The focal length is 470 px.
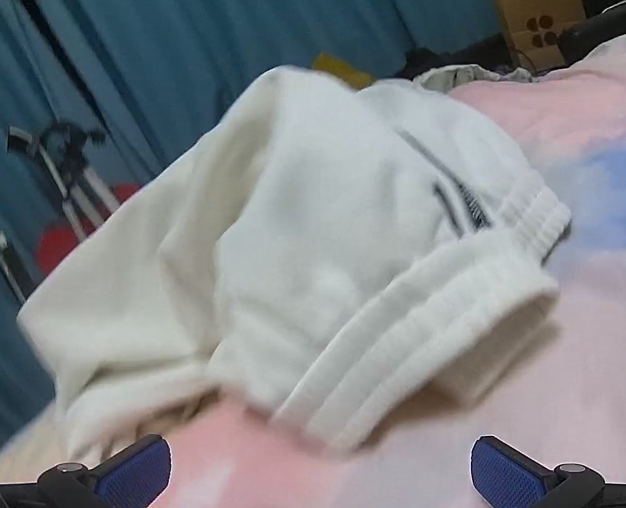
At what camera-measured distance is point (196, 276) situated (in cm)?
31.6

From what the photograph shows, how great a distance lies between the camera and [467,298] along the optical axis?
0.629 ft

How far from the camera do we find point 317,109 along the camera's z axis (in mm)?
242

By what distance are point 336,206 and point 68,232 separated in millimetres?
1388

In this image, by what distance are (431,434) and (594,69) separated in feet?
1.963

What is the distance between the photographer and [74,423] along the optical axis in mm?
314

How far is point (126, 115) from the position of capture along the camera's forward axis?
1.444 m

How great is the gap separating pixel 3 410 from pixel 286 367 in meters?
1.942

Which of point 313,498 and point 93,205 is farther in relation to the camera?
point 93,205

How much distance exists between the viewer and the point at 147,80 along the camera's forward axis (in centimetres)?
142.3

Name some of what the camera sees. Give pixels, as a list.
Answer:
- crumpled white garment [318, 243]

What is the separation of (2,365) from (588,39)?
7.143 ft

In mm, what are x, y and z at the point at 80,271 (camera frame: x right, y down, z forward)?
(-189, 9, 351)

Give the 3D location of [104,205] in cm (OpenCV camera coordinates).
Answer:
(-61.0, -15.9, 129.5)

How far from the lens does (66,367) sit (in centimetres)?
33.5

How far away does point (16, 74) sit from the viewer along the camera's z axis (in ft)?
4.372

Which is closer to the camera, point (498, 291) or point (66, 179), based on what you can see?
point (498, 291)

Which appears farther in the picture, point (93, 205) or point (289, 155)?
point (93, 205)
